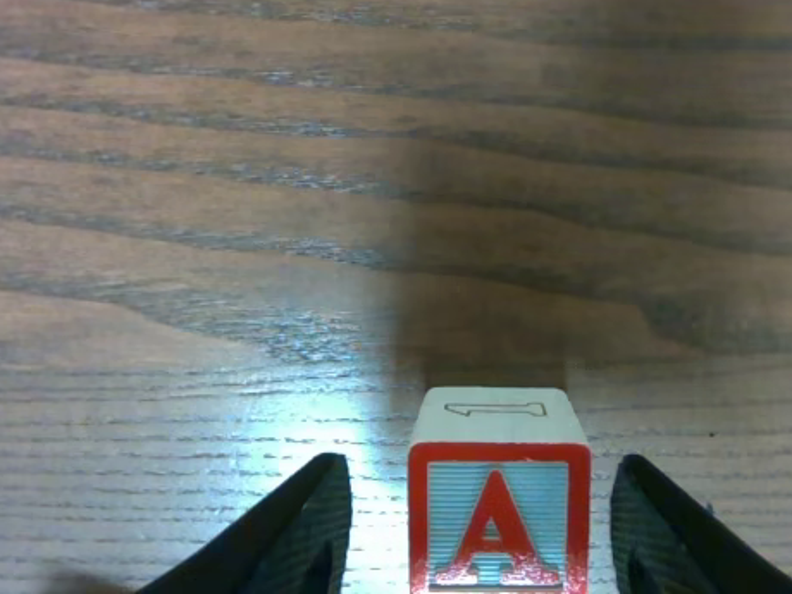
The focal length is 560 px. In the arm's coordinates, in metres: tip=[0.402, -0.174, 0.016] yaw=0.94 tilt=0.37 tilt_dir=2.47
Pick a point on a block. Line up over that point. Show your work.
Block: pixel (498, 512)
Spot straight below the gripper: (469, 482)
Gap right in the picture ≈ 0.005 m
Gap up in the picture ≈ -0.001 m
Picture right, in the arm's axes = (cos(yaw), sin(yaw)) = (cos(0.94), sin(0.94)) = (0.590, 0.808)
Picture up, in the arm's axes = (-sin(yaw), cos(yaw)) = (-0.808, 0.590)
Move = gap right × picture right + gap up × picture up = 0.005 × (0.590, 0.808) + (-0.001) × (-0.808, 0.590) = (0.004, 0.003) m
Target = tip + move = (0.402, -0.174) + (0.004, 0.003) = (0.406, -0.171) m
Length of the move = √(0.004² + 0.003²) = 0.005 m
Lined up to begin with (within 0.02 m)? 0.005 < 0.02, so yes
